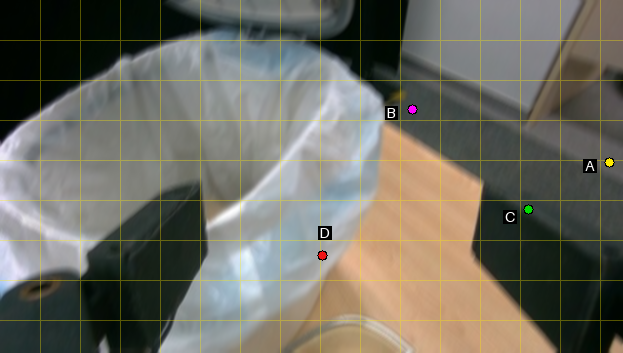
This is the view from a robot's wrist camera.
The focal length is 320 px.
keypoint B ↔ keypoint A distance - 78.0 cm
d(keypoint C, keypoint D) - 13.1 cm
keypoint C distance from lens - 7.4 cm
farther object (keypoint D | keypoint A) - Keypoint A
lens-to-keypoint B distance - 155.4 cm
